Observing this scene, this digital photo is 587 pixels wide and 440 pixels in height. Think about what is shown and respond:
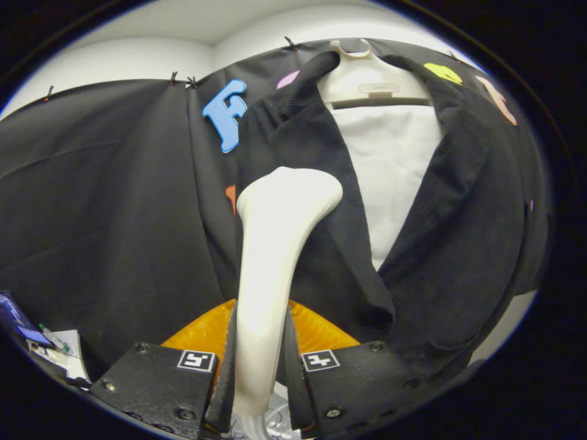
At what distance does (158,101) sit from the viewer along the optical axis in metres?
0.540

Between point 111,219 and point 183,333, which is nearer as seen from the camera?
point 183,333

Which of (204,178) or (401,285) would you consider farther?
(204,178)

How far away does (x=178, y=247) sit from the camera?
0.650 metres

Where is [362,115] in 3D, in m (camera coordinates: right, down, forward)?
(0.075, -0.121, 0.164)

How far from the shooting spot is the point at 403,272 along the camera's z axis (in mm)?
166

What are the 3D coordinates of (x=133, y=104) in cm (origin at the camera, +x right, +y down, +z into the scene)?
(-62.5, -56.4, 45.3)

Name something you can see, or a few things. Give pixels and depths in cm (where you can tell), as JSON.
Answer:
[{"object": "black jacket", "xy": [466, 244]}, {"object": "garment steamer", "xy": [274, 268]}, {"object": "pale hanger", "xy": [371, 79]}, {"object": "white backing panel", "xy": [390, 171], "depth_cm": 16.9}]

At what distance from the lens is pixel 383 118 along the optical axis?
15.5cm

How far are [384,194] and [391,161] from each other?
38 millimetres

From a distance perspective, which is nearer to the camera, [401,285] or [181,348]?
[181,348]

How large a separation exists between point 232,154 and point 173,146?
25.0 cm

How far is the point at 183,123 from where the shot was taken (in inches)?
25.73

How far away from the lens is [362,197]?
0.615 ft

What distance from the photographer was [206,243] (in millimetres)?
742

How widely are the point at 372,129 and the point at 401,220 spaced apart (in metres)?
0.105

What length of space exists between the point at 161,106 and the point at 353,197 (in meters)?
0.895

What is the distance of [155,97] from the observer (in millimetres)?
526
